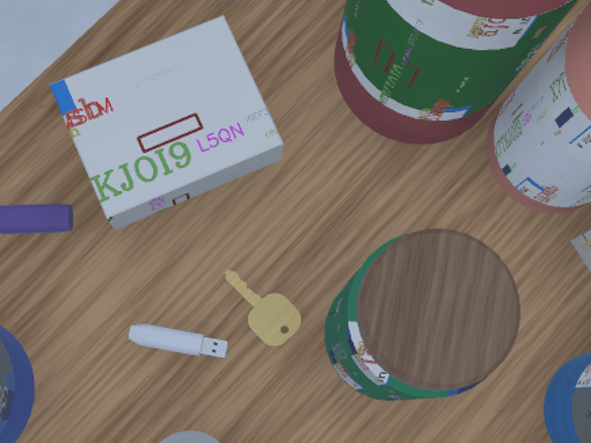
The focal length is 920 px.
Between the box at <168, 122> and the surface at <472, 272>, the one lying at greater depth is the box at <168, 122>.
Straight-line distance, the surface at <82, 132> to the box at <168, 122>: 4 cm.
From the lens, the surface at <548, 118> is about 39 cm away.
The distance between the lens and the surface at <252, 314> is 45 cm.
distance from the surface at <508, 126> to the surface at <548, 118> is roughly 5 cm
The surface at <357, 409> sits 45 cm from the camera.
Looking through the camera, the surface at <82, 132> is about 43 cm away.
